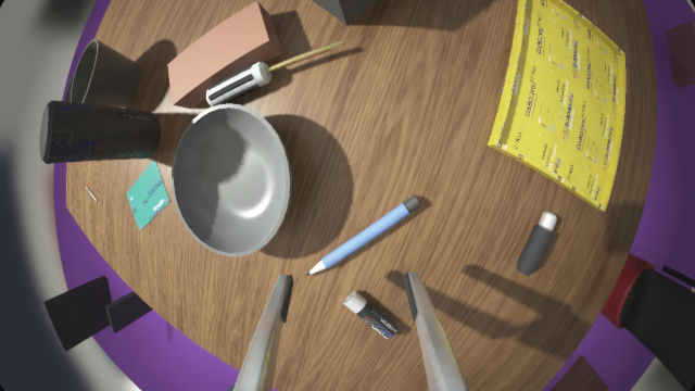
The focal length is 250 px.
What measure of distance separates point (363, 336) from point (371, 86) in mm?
210

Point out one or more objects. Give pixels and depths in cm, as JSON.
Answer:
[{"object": "plug", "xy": [536, 244], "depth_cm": 14.7}, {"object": "bowl", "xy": [231, 179], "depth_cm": 19.3}, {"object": "tray", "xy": [563, 100], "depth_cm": 14.0}, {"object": "pen", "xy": [368, 234], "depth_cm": 17.5}, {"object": "battery", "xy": [370, 315], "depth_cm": 17.8}, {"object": "card", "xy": [148, 196], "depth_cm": 22.0}]

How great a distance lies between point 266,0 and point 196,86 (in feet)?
0.347

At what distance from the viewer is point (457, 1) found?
0.483ft

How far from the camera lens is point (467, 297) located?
6.98 inches

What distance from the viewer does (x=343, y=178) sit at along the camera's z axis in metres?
0.182

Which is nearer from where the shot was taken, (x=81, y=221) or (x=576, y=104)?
(x=576, y=104)

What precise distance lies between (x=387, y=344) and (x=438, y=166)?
6.39 inches

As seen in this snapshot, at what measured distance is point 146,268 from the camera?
0.785ft

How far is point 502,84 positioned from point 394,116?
94 millimetres

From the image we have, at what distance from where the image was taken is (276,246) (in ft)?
0.651

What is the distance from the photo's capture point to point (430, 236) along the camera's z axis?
6.96 inches

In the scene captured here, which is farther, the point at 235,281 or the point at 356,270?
the point at 235,281

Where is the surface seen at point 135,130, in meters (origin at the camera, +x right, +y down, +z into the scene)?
(-0.206, -0.063, 0.170)

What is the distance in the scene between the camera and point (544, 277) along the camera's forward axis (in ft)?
0.536

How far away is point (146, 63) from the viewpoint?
8.01 inches

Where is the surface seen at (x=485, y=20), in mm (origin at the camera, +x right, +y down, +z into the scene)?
(116, -147, 146)
